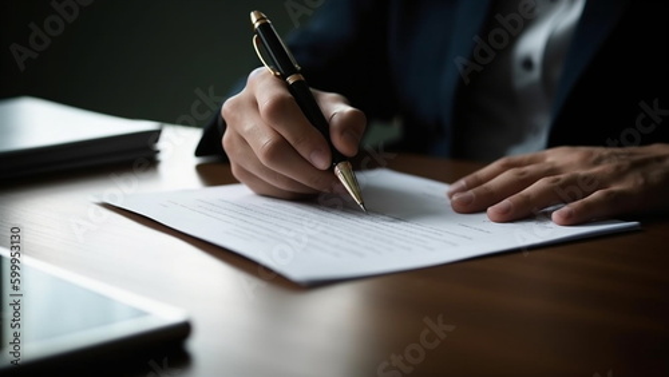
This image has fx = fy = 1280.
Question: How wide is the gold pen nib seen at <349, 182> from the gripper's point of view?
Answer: 0.3 inches

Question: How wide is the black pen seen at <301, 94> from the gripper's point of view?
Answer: 0.4 inches

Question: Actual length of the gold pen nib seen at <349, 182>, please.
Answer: 1.3 inches

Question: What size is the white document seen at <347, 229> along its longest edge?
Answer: 11.5 inches

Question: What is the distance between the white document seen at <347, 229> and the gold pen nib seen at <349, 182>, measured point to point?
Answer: 1.9 inches

